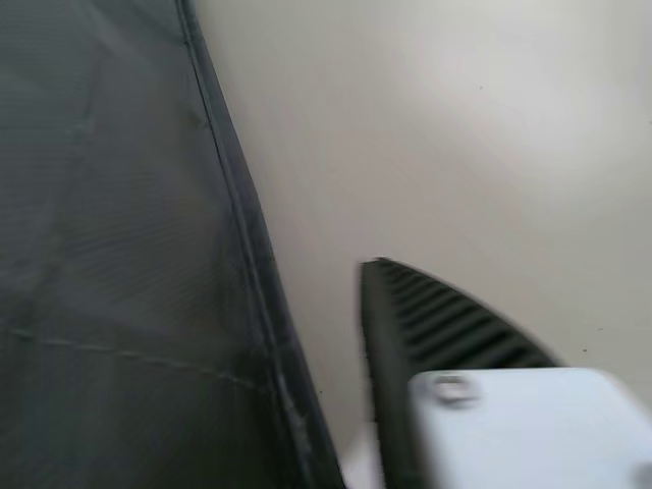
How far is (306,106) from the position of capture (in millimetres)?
196

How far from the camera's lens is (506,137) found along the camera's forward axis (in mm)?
149

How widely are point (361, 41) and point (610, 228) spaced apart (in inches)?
5.34

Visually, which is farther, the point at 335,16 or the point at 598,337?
the point at 335,16

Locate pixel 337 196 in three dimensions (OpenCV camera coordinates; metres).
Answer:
(0.005, -0.021, 0.174)

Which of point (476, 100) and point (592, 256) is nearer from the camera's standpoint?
point (592, 256)

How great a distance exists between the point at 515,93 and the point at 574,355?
0.097 meters

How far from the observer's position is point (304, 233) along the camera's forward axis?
0.575 ft

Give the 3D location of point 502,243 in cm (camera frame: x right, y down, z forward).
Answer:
(6.1, 0.0, 13.9)

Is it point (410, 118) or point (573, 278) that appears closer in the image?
point (573, 278)

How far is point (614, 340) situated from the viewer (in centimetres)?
11.7

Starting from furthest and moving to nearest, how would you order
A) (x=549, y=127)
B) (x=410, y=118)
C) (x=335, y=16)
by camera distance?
(x=335, y=16), (x=410, y=118), (x=549, y=127)

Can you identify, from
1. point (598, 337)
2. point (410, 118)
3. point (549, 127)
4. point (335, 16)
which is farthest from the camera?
point (335, 16)

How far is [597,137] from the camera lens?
0.135 metres

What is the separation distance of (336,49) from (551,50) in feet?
0.315

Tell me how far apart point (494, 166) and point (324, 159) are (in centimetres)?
7.3

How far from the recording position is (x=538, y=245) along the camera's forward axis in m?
0.133

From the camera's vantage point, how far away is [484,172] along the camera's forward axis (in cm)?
14.9

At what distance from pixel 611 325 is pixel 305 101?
156 millimetres

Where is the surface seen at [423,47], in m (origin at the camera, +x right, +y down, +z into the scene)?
(0.043, -0.087, 0.176)

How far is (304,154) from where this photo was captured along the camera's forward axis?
0.619 feet

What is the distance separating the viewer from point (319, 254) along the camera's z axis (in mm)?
169

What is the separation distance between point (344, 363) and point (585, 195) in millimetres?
100
